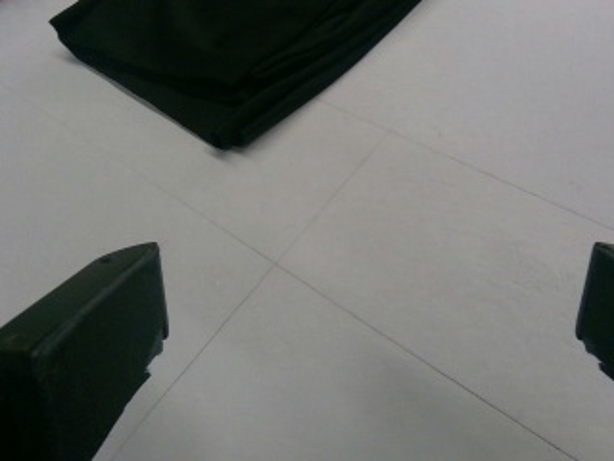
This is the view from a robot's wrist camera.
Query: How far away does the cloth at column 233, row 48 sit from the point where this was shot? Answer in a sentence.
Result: It's roughly 24 centimetres from the lens.
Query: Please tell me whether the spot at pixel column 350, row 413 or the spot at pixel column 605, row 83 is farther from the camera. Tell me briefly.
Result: Looks like the spot at pixel column 605, row 83.
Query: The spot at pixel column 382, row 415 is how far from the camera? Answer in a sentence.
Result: It's roughly 14 centimetres from the lens.
